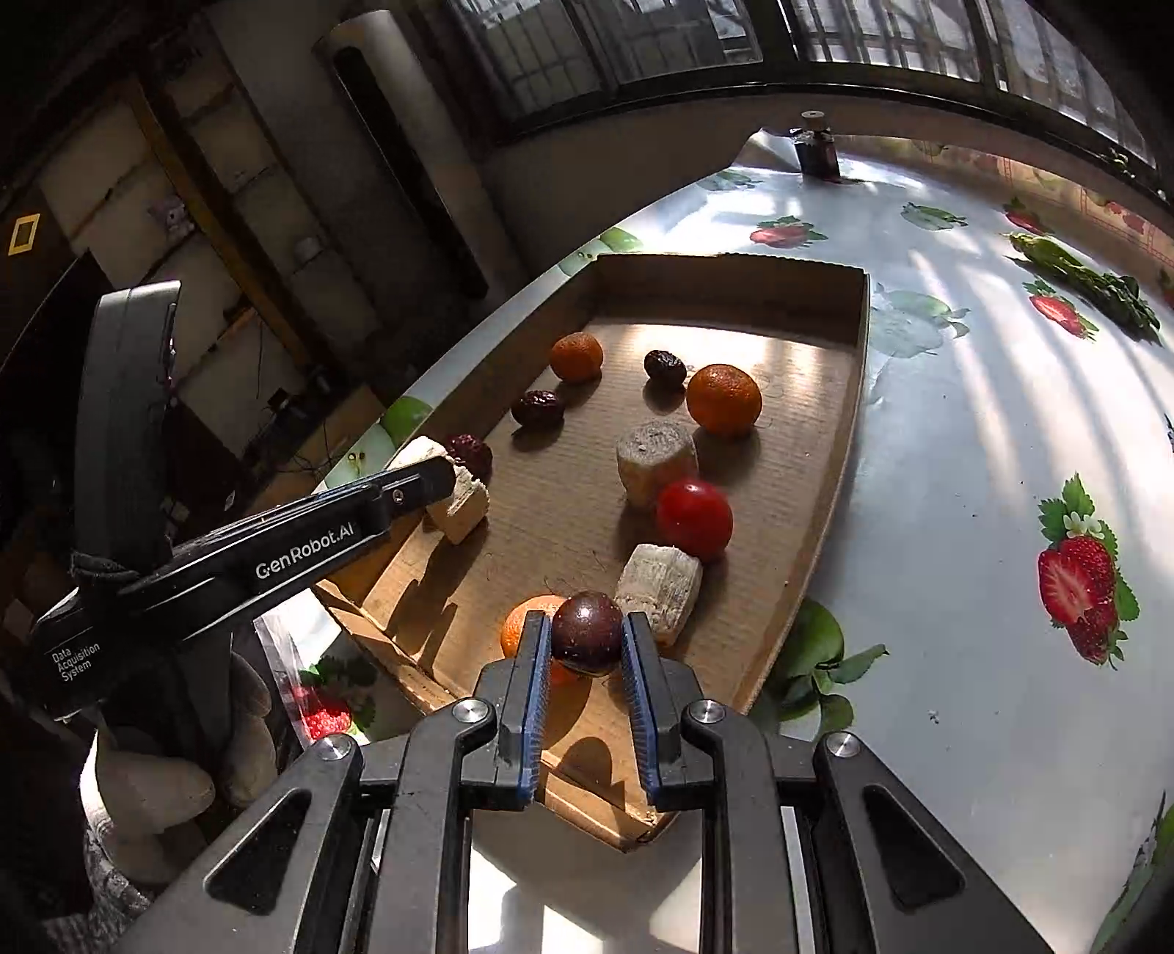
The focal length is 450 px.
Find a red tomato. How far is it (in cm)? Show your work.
Location: (695, 518)
Opposite edges: (659, 498), (731, 535)
Apparent span = √((731 − 659)² + (535 − 498)²) = 81 px
Real span ≈ 2.9 cm
Distance from the camera = focal length × real span / apparent span = 450 × 2.9 / 81 = 16.1 cm
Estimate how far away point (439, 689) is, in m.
0.159
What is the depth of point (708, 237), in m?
0.353
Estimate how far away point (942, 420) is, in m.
0.165
